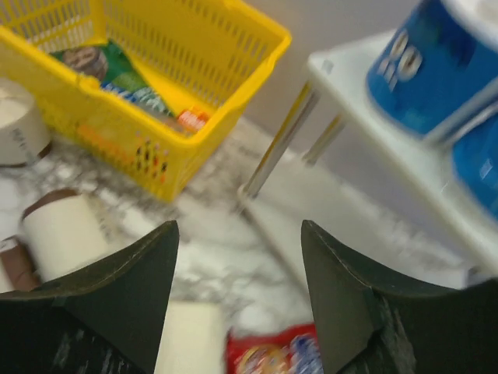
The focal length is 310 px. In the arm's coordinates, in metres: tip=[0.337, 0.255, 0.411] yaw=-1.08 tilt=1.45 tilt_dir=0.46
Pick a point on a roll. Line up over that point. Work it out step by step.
Roll: pixel (66, 237)
Spot straight below the gripper: (182, 324)
Gap right in the image ≈ -0.158 m
Gap up in the image ≈ 0.096 m
Image right, in the arm's axes = (cos(yaw), sin(yaw)) = (cos(-1.08), sin(-1.08)) = (0.471, -0.882)
Image up, in the arm's axes = (-sin(yaw), cos(yaw)) = (0.882, 0.471)
Move = gap right · image right + gap up · image up = -0.158 · (0.471, -0.882) + 0.096 · (0.882, 0.471) = (0.010, 0.185) m
Target = tip + move = (0.337, 0.255) + (0.010, 0.185) = (0.347, 0.440) m
Distance to move = √(0.010² + 0.185²) = 0.185 m
Lined up before moving (within 0.02 m)? 0.185 ≥ 0.02, so no
